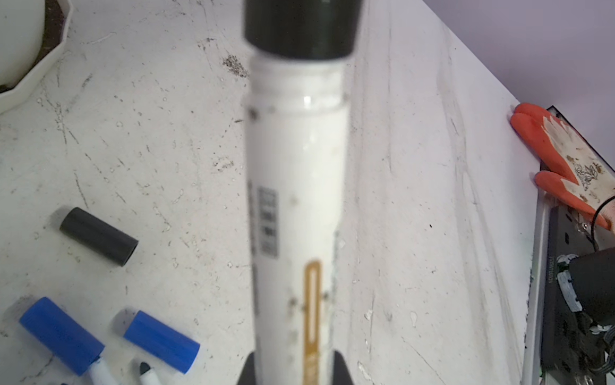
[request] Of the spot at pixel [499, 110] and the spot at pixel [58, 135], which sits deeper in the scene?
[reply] The spot at pixel [499, 110].
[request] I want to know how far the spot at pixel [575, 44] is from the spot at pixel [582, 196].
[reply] Roughly 21.4 centimetres.
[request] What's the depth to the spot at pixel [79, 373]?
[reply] Roughly 15.2 centimetres.
